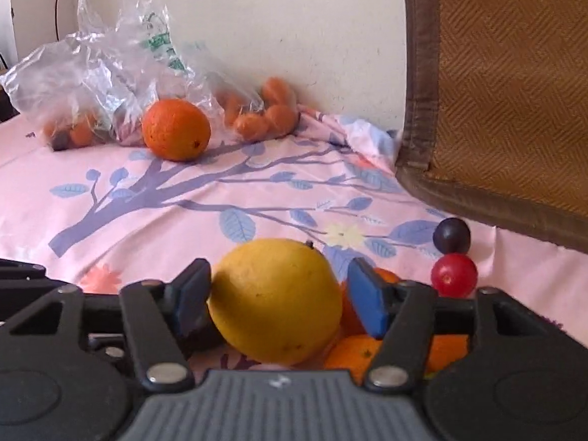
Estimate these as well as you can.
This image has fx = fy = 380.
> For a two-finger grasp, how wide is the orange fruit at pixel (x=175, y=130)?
Somewhere near 70 mm.
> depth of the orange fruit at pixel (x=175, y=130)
I'd say 347 mm.
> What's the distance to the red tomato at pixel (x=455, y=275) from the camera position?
194 mm or so.
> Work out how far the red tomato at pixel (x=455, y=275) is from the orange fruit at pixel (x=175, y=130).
That's roughly 272 mm.
